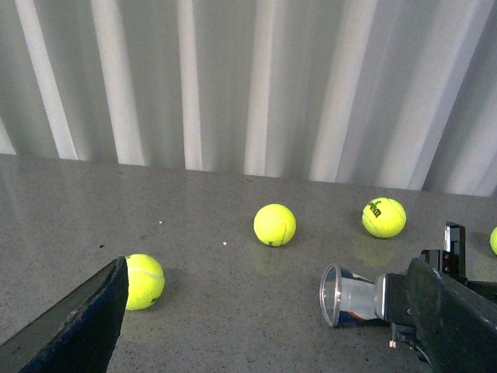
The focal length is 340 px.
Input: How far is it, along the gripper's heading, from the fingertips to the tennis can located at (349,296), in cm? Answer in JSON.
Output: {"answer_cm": 20.2}
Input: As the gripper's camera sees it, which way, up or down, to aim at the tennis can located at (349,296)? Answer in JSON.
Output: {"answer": "down"}
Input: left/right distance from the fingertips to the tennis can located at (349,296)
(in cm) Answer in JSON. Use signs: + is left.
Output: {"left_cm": -12.3}
